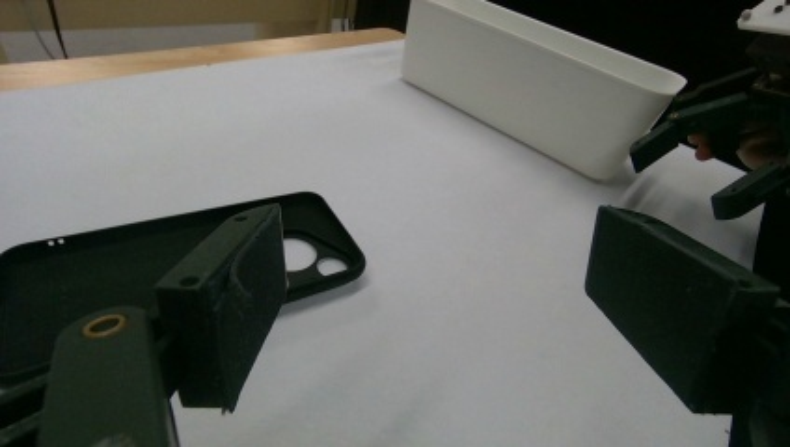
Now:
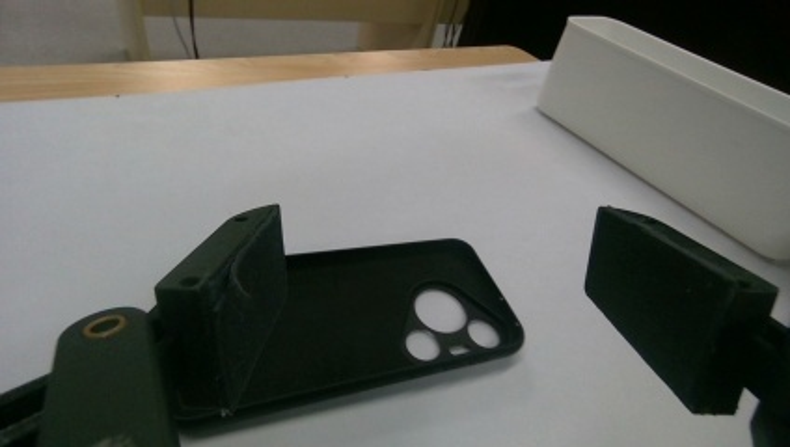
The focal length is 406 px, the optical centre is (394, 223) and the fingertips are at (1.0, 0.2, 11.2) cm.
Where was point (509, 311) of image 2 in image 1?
[355, 247]
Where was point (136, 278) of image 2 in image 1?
out of view
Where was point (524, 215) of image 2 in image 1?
[380, 168]
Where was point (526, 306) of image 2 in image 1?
[374, 241]
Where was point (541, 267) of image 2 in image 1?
[391, 208]
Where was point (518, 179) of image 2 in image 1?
[379, 139]
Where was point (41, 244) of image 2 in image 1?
out of view
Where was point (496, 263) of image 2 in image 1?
[348, 209]
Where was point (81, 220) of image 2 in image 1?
out of view
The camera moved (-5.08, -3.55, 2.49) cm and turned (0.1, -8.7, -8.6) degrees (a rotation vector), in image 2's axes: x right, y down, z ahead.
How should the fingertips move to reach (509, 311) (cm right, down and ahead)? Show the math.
In image 1: (355, 247)
Lens distortion: small
With the camera's turn undone = (355, 247) rotated by (-0.1, 8.7, 8.6) degrees = (413, 246)
Shift in x = 413 - 509 = -96 px
Pixels from centre = 413 - 394 = 19 px
Depth = (focal length * move right - pixels from centre * move ahead) / shift = (406 * (-5.08) - 19 * 2.49) / (-96) = (-2062.48 - 47.31) / (-96) = -2109.79 / (-96) = 22.0 cm
Right of the camera = (x - centre x) * depth / focal length = (509 - 394) * 22.0 / 406 = 6.2 cm
Down from the camera = (y - centre y) * depth / focal length = (311 - 223) * 22.0 / 406 = 4.8 cm
From the fingertips = (right, down, depth) - fingertips = (6.2, 4.8, 22.0) - (1.0, 0.2, 11.2) = (5.2, 4.6, 10.8) cm
Would closing now pinch that exact spot? no
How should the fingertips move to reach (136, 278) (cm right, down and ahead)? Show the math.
In image 1: out of view, so can't triangulate
Estimated depth ≈ 19.5 cm
Right of the camera = (x - centre x) * depth / focal length = (136 - 394) * 19.5 / 406 = -12.4 cm
Down from the camera = (y - centre y) * depth / focal length = (278 - 223) * 19.5 / 406 = 2.6 cm
From the fingertips = (right, down, depth) - fingertips = (-12.4, 2.6, 19.5) - (1.0, 0.2, 11.2) = (-13.4, 2.4, 8.3) cm
Would closing now pinch that exact spot? no
